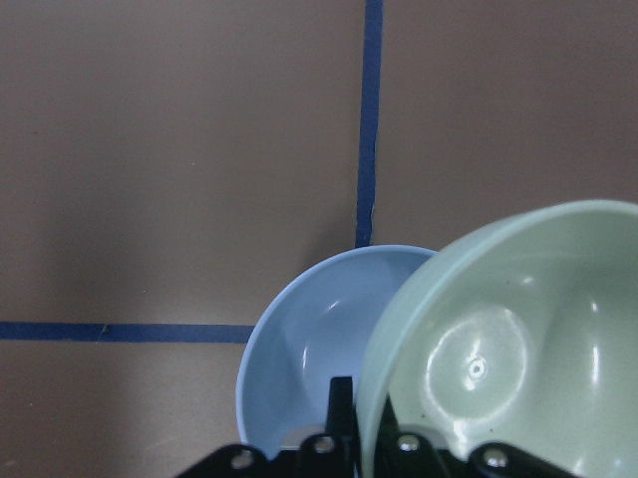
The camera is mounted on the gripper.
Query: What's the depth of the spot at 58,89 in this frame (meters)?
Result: 0.250 m
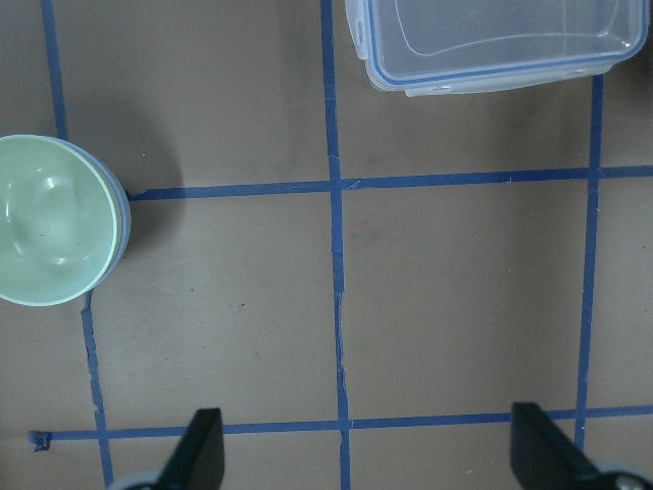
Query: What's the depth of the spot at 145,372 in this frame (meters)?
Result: 0.473 m
